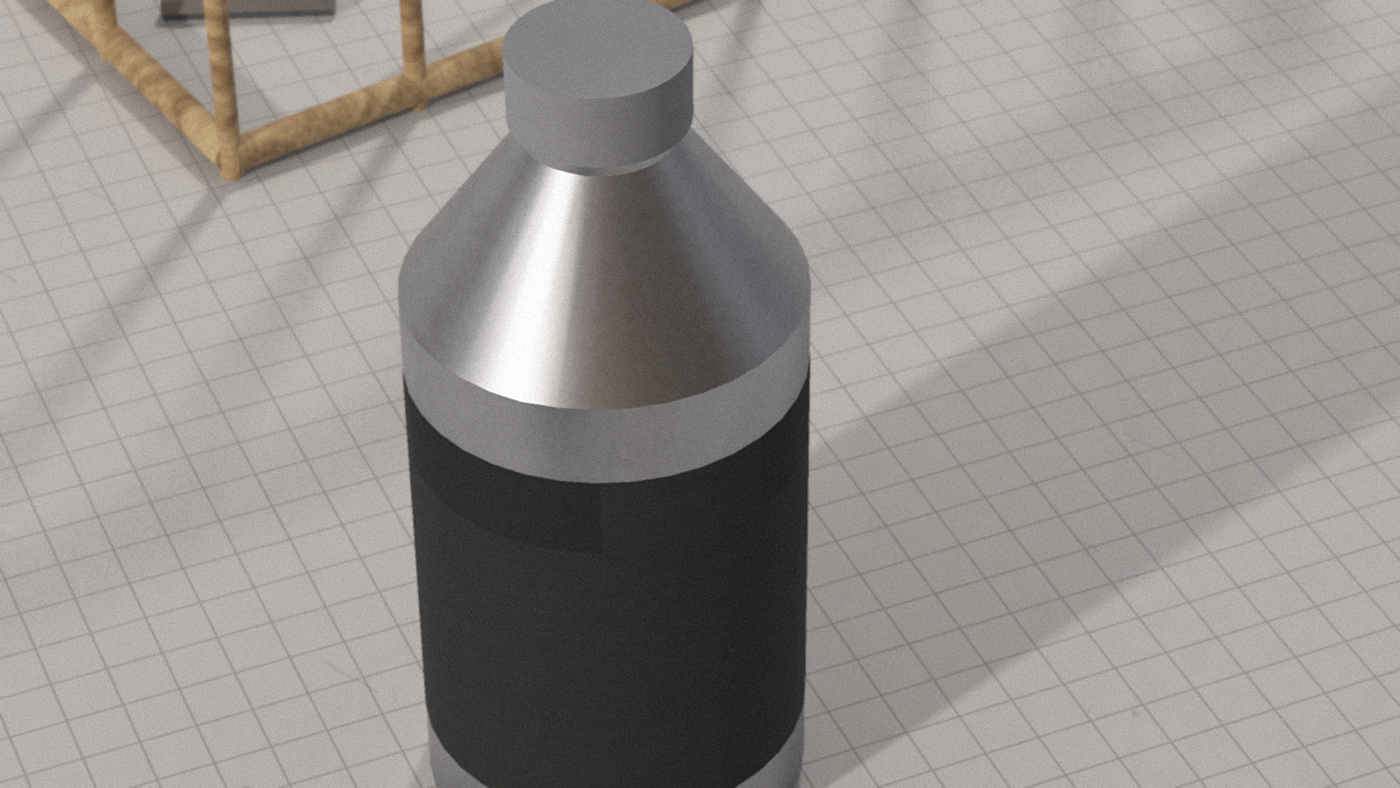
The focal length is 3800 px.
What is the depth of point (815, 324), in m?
0.79
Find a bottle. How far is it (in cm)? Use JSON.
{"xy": [608, 434], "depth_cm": 60.3}
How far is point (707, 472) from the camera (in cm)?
61.3
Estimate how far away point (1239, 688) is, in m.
0.70
